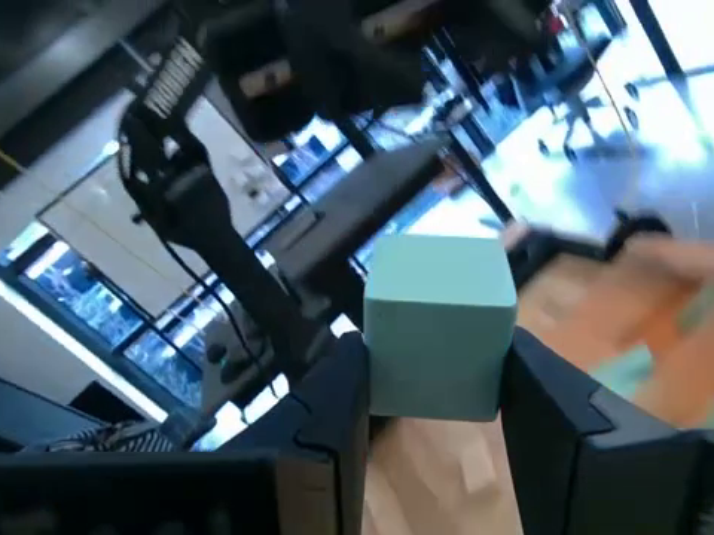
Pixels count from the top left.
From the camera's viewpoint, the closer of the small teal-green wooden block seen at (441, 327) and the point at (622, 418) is the point at (622, 418).
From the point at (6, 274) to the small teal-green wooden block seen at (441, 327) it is 3.83 m.
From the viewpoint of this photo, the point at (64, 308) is 3.37 m away.
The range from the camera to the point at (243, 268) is 0.56 m.
